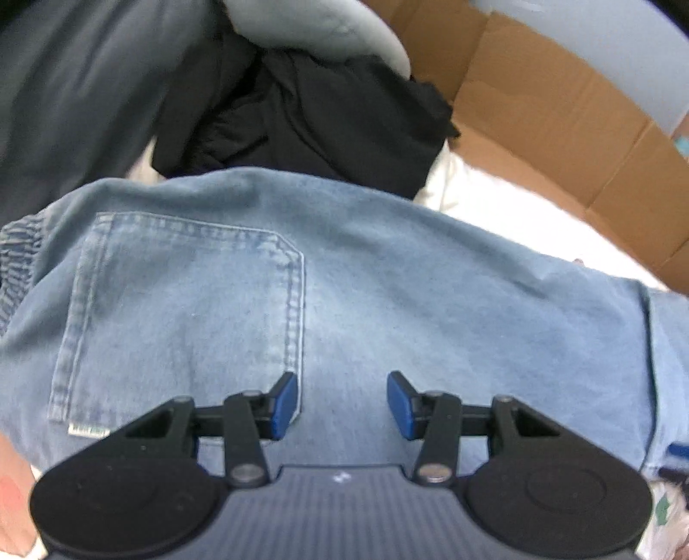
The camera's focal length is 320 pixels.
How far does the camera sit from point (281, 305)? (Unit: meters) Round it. 0.21 m from the camera.
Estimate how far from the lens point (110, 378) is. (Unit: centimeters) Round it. Roughly 14 cm from the viewpoint.
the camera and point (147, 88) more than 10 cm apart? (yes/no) Yes
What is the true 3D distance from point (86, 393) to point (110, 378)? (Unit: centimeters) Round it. Around 2 cm, point to point.
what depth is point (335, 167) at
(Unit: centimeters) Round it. Point (335, 167) sits about 25 cm away.
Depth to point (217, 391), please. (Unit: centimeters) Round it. The depth is 17 cm.
